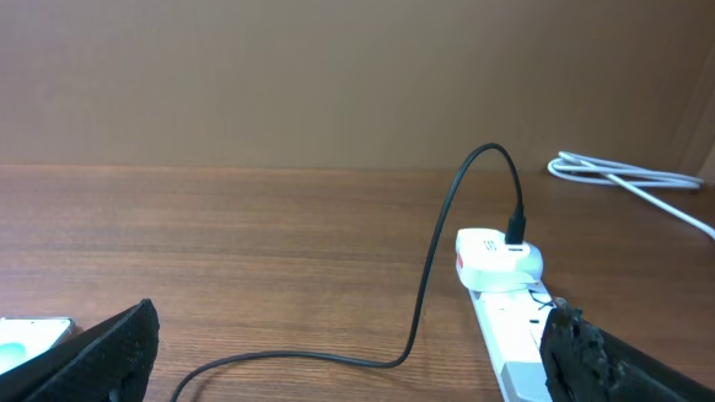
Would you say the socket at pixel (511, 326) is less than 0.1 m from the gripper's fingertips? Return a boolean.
False
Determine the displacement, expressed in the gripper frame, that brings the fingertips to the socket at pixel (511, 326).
Right 0.125 m, down 0.162 m, forward 0.164 m
